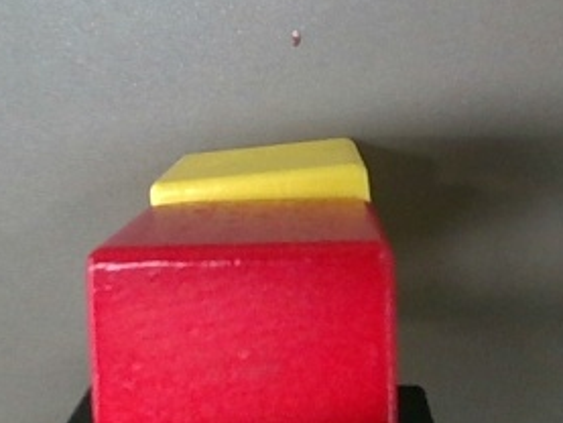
What's the distance to the red block near (x=244, y=391) from the camera position, in inches? Reply in plain English. The red block near (x=244, y=391) appears at a camera distance of 5.2 in.
camera to pixel (x=7, y=141) distance pls
Answer in inches. Reply in plain English. Pixel (x=7, y=141) is at a depth of 8.7 in.
Tell me the distance between the camera and pixel (x=153, y=297). Answer in inches. Reply in plain English. In camera coordinates, pixel (x=153, y=297) has a depth of 5.1 in.
From the camera, how far is pixel (x=543, y=94), in inches? Reply in plain English. Judging by eye, pixel (x=543, y=94) is 8.5 in from the camera.
Estimate depth: pixel (x=29, y=66). Answer in inches. Reply in plain English. The depth of pixel (x=29, y=66) is 8.5 in.
Which is farther from the spot the photo was taken from, pixel (x=393, y=342) or pixel (x=64, y=13)? Reply in plain English. Measured from the camera, the farther of pixel (x=393, y=342) and pixel (x=64, y=13) is pixel (x=64, y=13).
What's the as-the-crow-flies distance from the red block near (x=244, y=391) to pixel (x=153, y=297), in inches? Reply in plain English. Taking depth into account, the red block near (x=244, y=391) and pixel (x=153, y=297) are 0.8 in apart.
